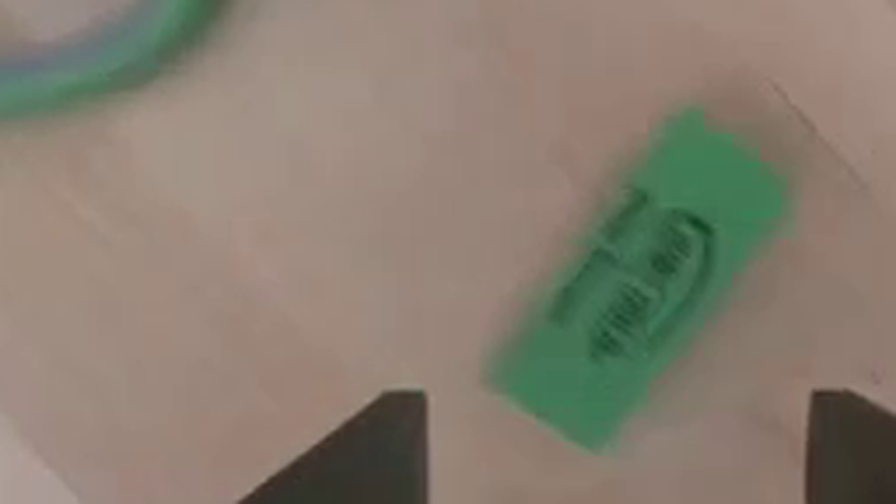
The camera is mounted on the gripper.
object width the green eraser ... 2.0 centimeters.
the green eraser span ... 4.8 centimeters.
